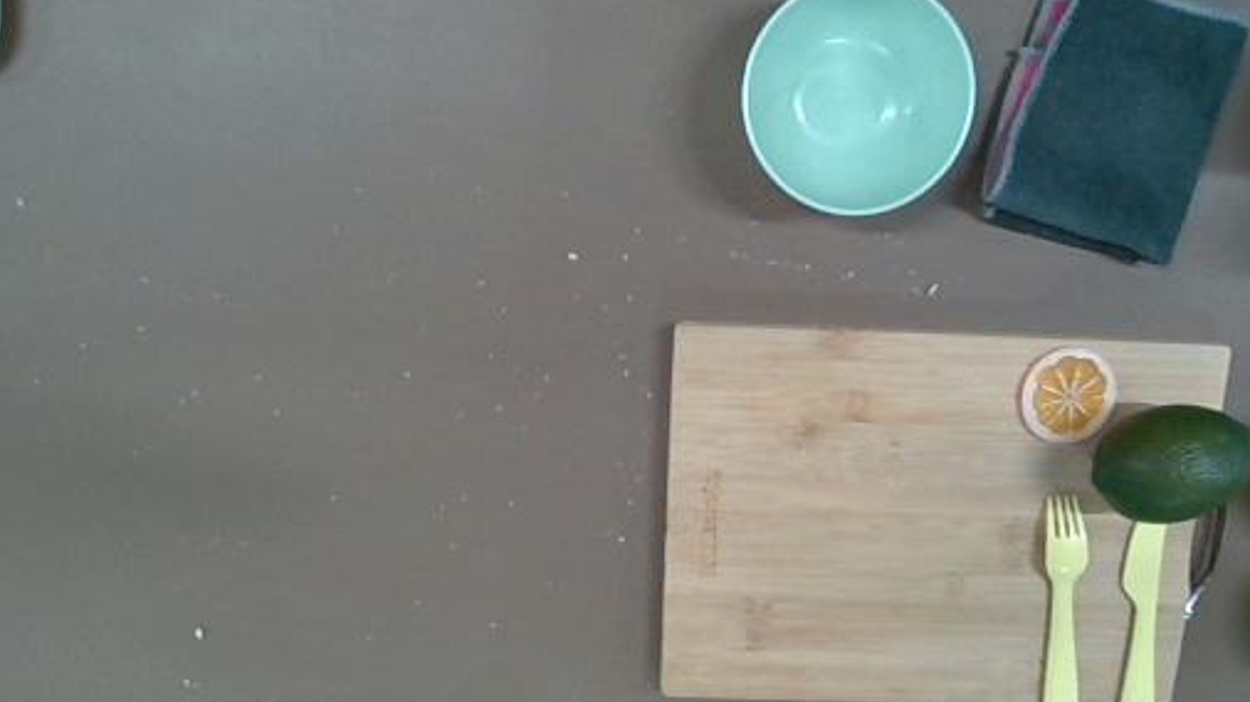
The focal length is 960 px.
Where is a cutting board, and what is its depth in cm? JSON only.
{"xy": [860, 483], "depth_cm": 57.2}
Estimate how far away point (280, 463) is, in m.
0.583
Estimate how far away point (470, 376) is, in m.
0.572
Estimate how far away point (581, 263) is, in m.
0.557
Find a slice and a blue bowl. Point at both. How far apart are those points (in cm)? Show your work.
Slice: at (1070, 384), depth ≈ 55.6 cm
Blue bowl: at (860, 67), depth ≈ 51.9 cm
Offset across the image ≈ 21.5 cm
Depth offset = 55.6 - 51.9 = 3.7 cm
Total distance = √(offset across the image² + depth offset²) = √(21.5² + 3.7²) = 21.8 cm
